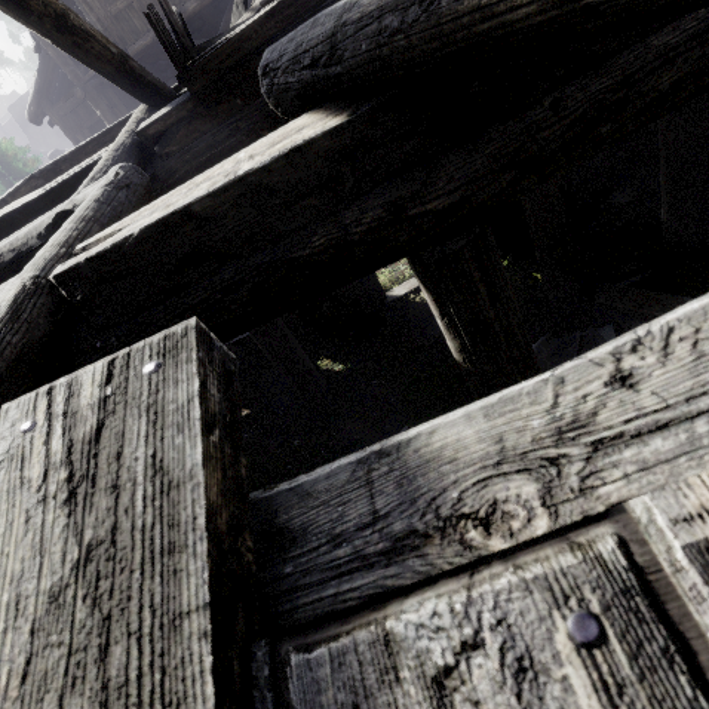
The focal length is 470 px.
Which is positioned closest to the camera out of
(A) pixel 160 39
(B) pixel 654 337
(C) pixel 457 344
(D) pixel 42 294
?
(B) pixel 654 337

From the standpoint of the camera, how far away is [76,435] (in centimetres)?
85

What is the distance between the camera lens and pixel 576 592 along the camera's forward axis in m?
0.52

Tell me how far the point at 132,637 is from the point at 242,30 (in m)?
6.25

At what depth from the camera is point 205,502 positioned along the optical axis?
0.68 m

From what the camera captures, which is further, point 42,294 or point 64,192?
point 64,192

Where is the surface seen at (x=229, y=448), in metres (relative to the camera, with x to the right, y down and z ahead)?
(-0.22, 0.17, 0.81)

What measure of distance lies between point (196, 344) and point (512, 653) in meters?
0.68

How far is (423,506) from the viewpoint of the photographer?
0.74 meters

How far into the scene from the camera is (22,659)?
65 centimetres

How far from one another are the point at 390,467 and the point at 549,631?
0.37m

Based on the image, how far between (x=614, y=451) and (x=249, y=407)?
10510 millimetres

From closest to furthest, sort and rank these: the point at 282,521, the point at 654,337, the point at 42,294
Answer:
the point at 654,337
the point at 282,521
the point at 42,294

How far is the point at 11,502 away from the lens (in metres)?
0.83

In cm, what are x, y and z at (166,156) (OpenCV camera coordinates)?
(-234, -243, 620)

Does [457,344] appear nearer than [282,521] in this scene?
No

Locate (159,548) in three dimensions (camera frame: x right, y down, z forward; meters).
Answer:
(-0.28, 0.28, 0.66)

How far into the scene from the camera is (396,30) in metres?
2.12

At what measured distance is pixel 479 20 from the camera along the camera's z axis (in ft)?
5.99

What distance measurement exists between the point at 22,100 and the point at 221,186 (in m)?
58.8

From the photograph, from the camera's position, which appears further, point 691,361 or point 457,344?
point 457,344

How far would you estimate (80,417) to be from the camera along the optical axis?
2.85 feet

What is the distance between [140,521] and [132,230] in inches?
94.0
